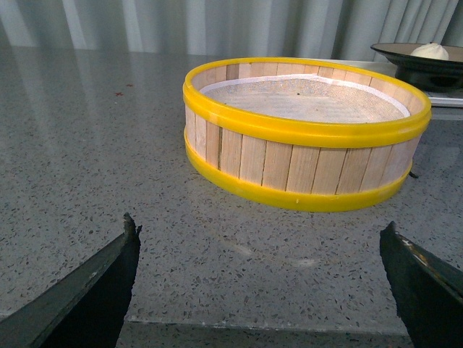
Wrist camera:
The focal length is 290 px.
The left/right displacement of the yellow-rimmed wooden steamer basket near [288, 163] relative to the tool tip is 3.0 cm right.
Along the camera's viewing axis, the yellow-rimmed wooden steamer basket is 19.5 cm out.
